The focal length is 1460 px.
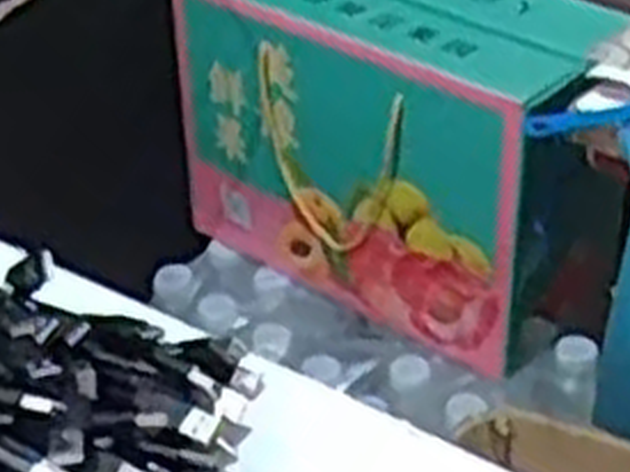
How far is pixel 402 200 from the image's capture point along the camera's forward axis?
1.05 m

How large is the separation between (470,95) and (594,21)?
114 millimetres

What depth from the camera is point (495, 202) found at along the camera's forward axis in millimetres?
998

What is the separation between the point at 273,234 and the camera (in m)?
1.18

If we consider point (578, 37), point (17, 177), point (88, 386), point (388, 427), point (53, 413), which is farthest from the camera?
point (17, 177)

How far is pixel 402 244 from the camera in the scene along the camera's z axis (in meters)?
1.07

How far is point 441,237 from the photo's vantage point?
1.04 m

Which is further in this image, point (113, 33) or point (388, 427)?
point (113, 33)

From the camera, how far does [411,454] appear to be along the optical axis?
62.9 centimetres

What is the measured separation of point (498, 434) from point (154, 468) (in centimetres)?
39.4

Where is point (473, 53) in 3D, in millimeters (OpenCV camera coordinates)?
(109, -125, 1002)

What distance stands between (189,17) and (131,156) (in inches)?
4.70

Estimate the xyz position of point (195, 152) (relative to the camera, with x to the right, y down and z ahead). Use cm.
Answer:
(-9.6, -6.8, 119.2)

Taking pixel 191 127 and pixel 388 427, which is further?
pixel 191 127

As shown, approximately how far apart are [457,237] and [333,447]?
1.331 ft

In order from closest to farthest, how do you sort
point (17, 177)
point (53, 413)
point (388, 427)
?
point (53, 413)
point (388, 427)
point (17, 177)

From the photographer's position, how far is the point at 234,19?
1.09 meters

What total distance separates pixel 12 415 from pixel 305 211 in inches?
24.41

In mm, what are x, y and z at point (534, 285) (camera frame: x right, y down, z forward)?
(180, 40, 1185)

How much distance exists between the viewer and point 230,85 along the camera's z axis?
44.44 inches

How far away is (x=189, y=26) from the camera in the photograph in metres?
1.13

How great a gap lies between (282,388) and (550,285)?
1.832 ft

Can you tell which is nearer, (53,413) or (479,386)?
(53,413)
